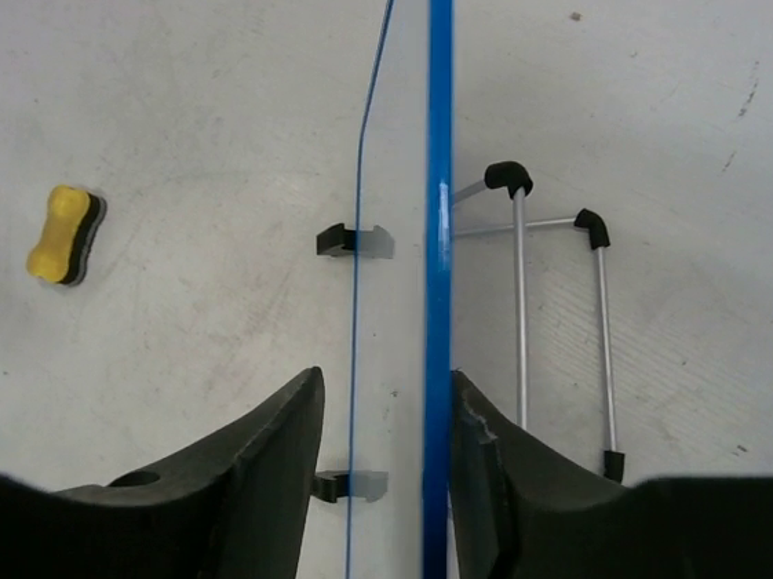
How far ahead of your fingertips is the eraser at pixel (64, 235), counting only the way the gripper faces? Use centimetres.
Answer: The eraser at pixel (64, 235): 21.4 centimeters.
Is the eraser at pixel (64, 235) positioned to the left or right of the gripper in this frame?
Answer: From what I can see, left.
